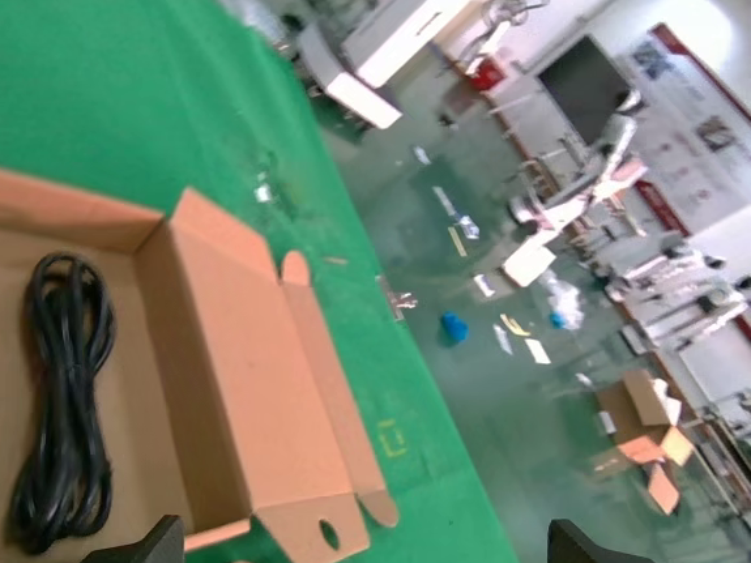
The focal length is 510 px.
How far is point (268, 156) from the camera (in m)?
0.695
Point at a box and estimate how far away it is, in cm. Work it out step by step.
Pixel: (644, 439)
Edge pixels: (616, 382), (662, 457)
Size in the image = √((662 - 616)² + (457 - 382)²) = 88 px
Actual size ≈ 60.6 cm
Depth = focal length × actual size / size in the image = 510 × 60.6 / 88 = 351.2 cm
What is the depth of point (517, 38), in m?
6.916
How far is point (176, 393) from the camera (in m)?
0.374
